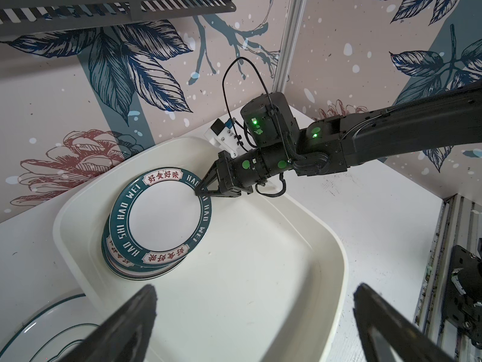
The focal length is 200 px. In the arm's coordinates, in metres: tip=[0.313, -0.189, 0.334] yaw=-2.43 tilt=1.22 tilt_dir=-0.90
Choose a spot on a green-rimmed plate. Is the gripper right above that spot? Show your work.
Green-rimmed plate: at (163, 213)
Going straight down, the gripper lands at: (229, 356)
Gap right in the image ≈ -0.158 m
Gap up in the image ≈ 0.219 m
Image right, in the arm's axes = (cos(yaw), sin(yaw)) = (cos(-2.43), sin(-2.43)) = (-0.757, -0.653)
Image up, in the arm's axes = (-sin(yaw), cos(yaw)) = (0.653, -0.757)
Move = gap right × image right + gap up × image up = -0.158 × (-0.757, -0.653) + 0.219 × (0.653, -0.757) = (0.263, -0.063) m
Goal = tip + move = (0.313, -0.189) + (0.263, -0.063) = (0.576, -0.252) m
Distance to move = √(0.263² + (-0.063)²) = 0.270 m
Lined up (within 0.02 m)? 0.270 ≥ 0.02, so no
